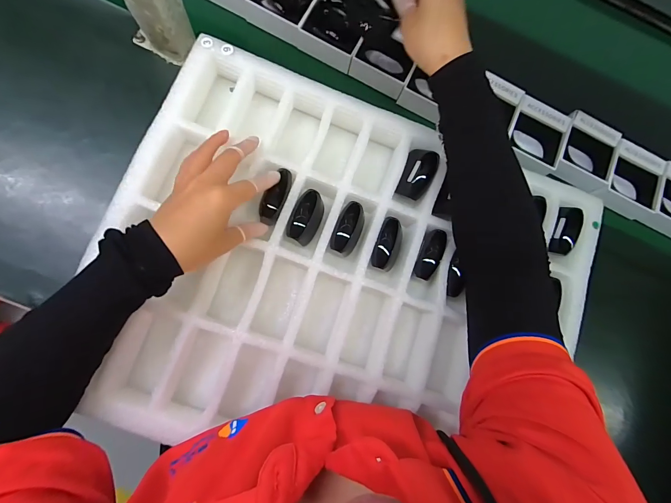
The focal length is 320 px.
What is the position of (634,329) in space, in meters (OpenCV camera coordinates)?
(0.451, 0.119, 0.477)

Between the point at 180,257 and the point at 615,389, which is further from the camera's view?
the point at 615,389

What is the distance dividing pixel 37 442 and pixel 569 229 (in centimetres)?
55.3

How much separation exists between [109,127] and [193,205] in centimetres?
24.4

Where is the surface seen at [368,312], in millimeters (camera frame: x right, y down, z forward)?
(39, 74, 380)

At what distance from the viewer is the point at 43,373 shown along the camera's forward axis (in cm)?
26.2

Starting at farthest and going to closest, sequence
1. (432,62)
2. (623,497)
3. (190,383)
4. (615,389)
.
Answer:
(615,389), (190,383), (432,62), (623,497)

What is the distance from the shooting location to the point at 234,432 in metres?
0.271

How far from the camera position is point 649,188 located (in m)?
0.460

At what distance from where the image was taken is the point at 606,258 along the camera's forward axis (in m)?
0.493

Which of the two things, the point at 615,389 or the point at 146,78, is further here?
the point at 615,389

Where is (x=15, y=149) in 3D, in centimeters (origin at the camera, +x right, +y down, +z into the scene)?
(-37.8, -12.1, 37.2)

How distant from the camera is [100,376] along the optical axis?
30.1 centimetres

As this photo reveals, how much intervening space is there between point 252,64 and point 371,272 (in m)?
0.275

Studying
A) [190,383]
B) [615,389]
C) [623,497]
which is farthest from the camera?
[615,389]

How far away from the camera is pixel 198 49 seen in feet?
1.140

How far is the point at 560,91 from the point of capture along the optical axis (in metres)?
0.544

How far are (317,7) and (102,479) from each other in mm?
556

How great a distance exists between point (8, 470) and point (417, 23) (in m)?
0.477

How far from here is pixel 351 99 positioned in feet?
1.205

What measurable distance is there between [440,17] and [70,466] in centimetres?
47.3

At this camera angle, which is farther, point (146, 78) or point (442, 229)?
point (146, 78)

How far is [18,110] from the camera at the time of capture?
381 mm
